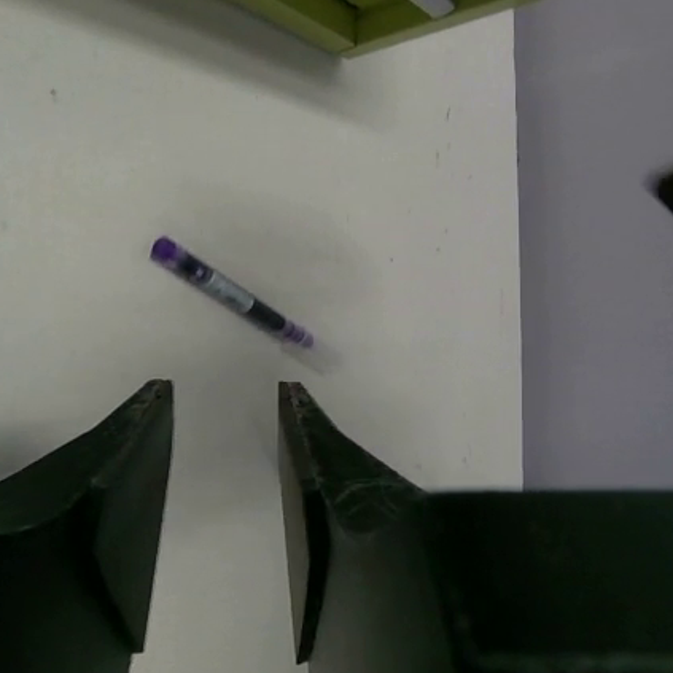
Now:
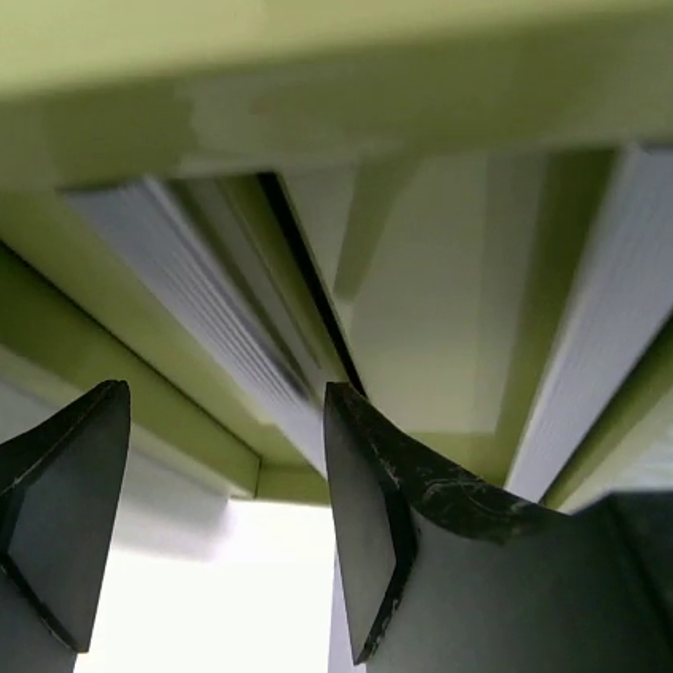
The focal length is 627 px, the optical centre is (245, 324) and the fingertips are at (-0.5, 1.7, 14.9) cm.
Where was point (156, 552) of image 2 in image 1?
[292, 99]
